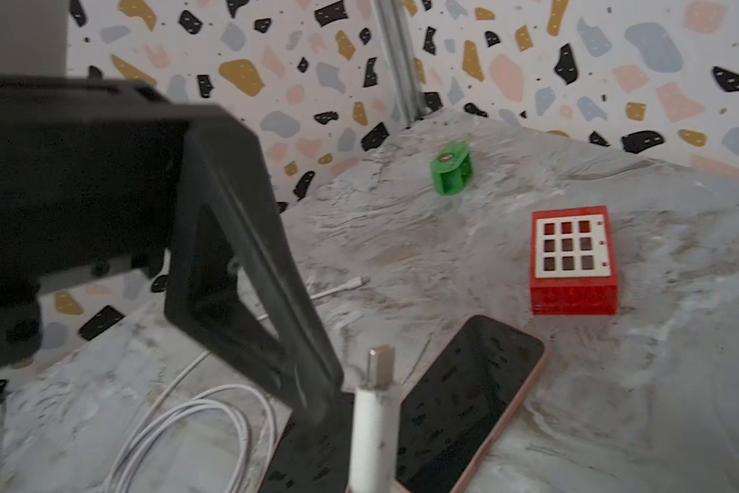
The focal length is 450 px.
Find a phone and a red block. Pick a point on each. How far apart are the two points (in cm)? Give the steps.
Phone: at (463, 401), depth ≈ 33.4 cm
Red block: at (570, 266), depth ≈ 36.5 cm
Offset in the image plane ≈ 13.2 cm
Depth offset = 36.5 − 33.4 = 3.1 cm
Total distance = √(offset in the image plane² + depth offset²) = √(13.2² + 3.1²) = 13.6 cm
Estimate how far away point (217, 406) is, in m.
0.412
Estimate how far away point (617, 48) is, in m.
0.469
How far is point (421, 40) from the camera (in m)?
0.694
